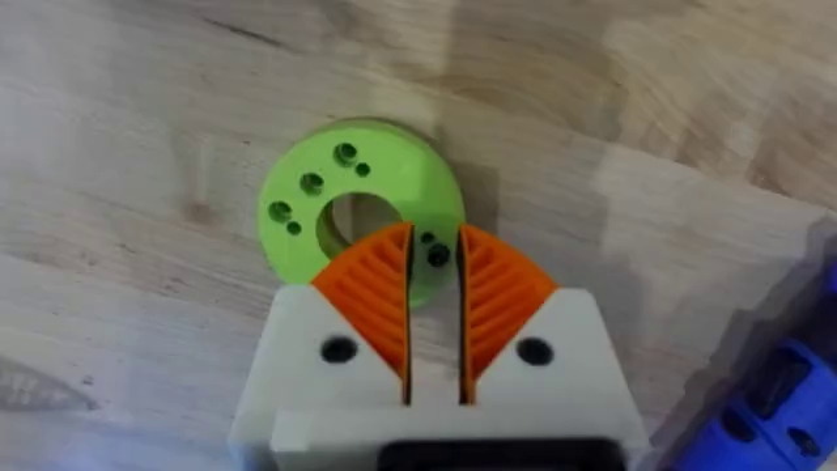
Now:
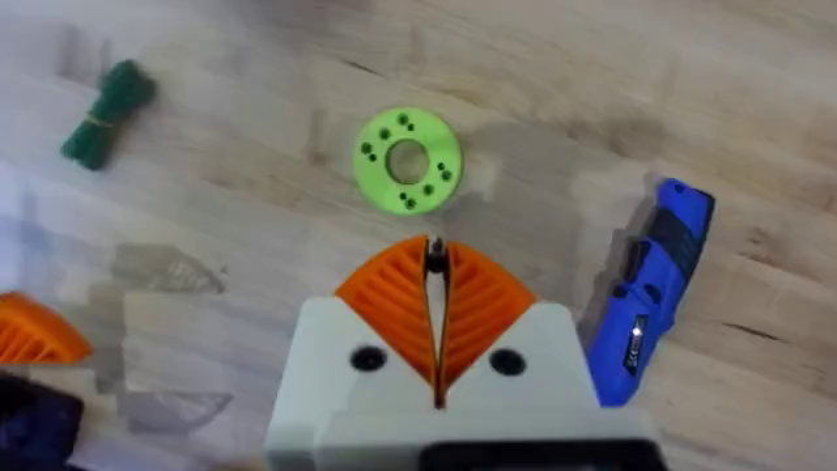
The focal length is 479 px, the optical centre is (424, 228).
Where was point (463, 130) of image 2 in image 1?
[470, 154]
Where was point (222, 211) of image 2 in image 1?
[57, 300]
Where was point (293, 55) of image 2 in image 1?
[104, 14]
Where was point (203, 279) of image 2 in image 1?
[61, 393]
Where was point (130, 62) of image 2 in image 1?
out of view
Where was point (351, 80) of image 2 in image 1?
[235, 63]
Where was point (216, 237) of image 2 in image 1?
[59, 338]
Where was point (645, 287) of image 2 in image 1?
[790, 431]
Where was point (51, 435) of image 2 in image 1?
out of view
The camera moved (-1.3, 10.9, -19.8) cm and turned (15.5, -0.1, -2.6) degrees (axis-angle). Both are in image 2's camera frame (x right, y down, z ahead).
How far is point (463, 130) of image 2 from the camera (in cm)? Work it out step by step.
In image 1: (470, 154)
Lens distortion: small
Without the rotation = (470, 154) rotated by (-15.5, 0.1, 2.6) degrees = (471, 287)
Disparity in y = 287 - 130 = 157 px
Pixels from centre = 287 - 228 = 59 px
Depth = (focal length * move down - pixels from centre * move ahead) / disparity = (479 * 10.9 - 59 * (-19.8)) / 157 = (5221.1 - (-1168.2)) / 157 = 6389.3 / 157 = 40.7 cm
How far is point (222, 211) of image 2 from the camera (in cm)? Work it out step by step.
In image 1: (57, 300)
Lens distortion: small
Without the rotation = (57, 300) rotated by (-15.5, 0.1, 2.6) degrees = (24, 423)
Disparity in y = 423 - 211 = 212 px
Pixels from centre = 423 - 228 = 195 px
Depth = (focal length * move down - pixels from centre * move ahead) / disparity = (479 * 10.9 - 195 * (-19.8)) / 212 = (5221.1 - (-3861)) / 212 = 9082.1 / 212 = 42.8 cm
